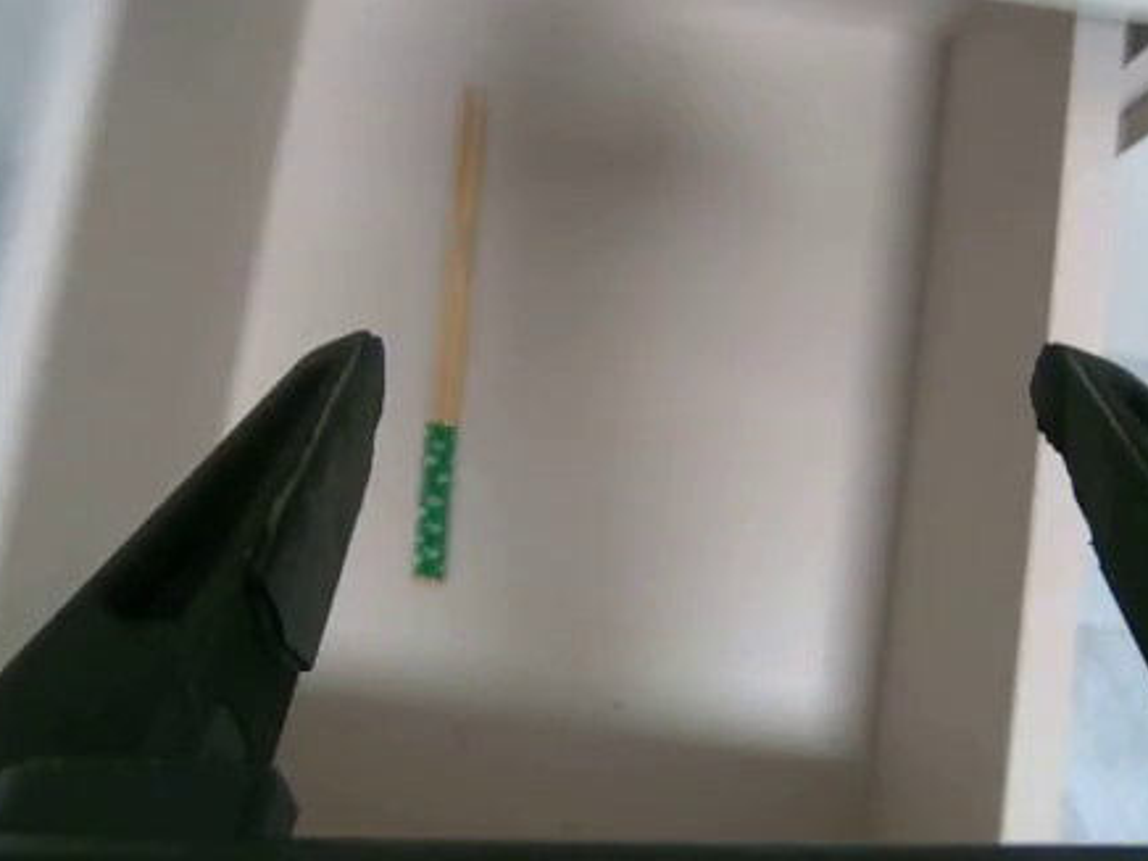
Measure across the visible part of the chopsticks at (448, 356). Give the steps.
Actual span ~ 23.9 cm
Endpoints: (428, 580), (473, 90)
Span in the image = sqrt((473 - 428)**2 + (580 - 90)**2) = 492 px
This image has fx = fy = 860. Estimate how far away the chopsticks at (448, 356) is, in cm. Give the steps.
Distance from the camera = focal length * actual span / span in the image = 860 * 23.9 / 492 = 41.8 cm
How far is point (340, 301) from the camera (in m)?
0.412
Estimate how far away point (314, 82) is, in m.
0.412
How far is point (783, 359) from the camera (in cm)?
42.2
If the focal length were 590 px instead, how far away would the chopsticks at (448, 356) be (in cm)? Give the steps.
Distance from the camera = focal length * actual span / span in the image = 590 * 23.9 / 492 = 28.7 cm
